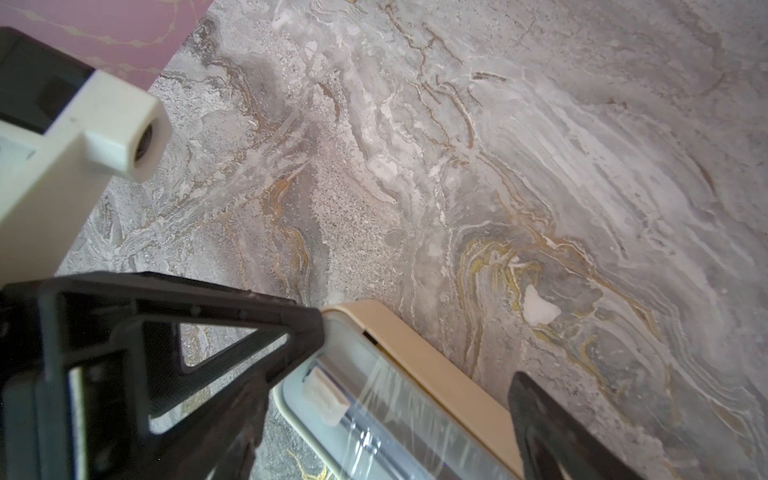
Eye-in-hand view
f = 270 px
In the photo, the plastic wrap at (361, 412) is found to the left of the gripper.
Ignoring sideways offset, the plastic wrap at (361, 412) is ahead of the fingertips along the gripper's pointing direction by 6 mm.
